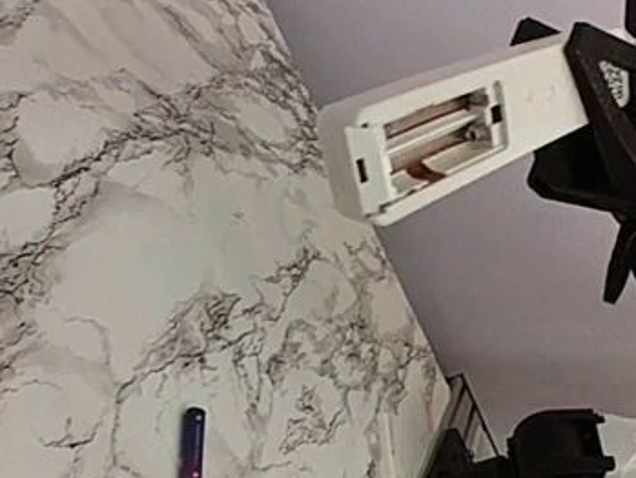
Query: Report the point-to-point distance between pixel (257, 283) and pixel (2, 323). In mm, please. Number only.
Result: 208
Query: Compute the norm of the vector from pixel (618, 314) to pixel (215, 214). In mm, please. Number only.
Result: 482
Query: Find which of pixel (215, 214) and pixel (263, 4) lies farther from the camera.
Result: pixel (263, 4)
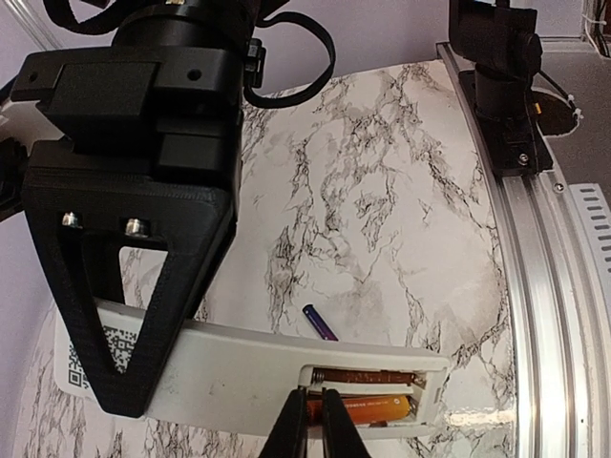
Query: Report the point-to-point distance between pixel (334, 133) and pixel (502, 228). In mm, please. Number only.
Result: 244
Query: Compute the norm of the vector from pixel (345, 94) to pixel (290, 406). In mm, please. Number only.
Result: 457
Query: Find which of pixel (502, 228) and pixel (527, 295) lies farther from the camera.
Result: pixel (502, 228)
